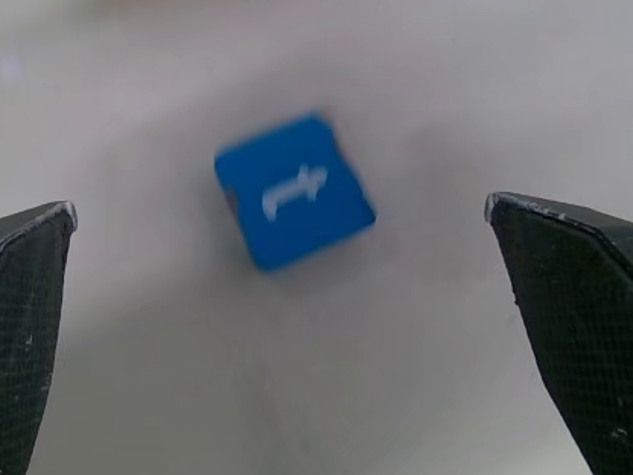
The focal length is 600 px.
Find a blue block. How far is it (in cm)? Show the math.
Pixel: (292, 189)
Edge pixels: (267, 132), (320, 249)
Span in the image = √((320 − 267)² + (249 − 132)²) = 128 px
Actual span ≈ 3.1 cm
Depth = focal length × actual span ÷ span in the image = 600 × 3.1 ÷ 128 = 14.5 cm
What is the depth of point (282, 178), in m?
0.14
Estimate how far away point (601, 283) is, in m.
0.07
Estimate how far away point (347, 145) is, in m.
0.15
